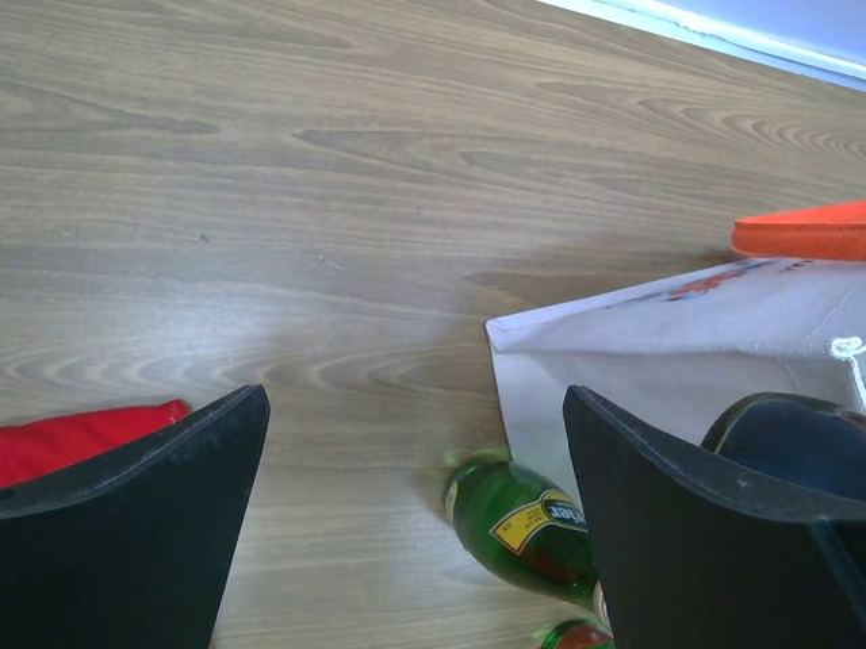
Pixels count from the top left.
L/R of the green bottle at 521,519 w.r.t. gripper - right
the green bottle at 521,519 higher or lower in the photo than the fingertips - lower
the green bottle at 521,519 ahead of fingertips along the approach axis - 1 inch
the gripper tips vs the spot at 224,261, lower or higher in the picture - lower
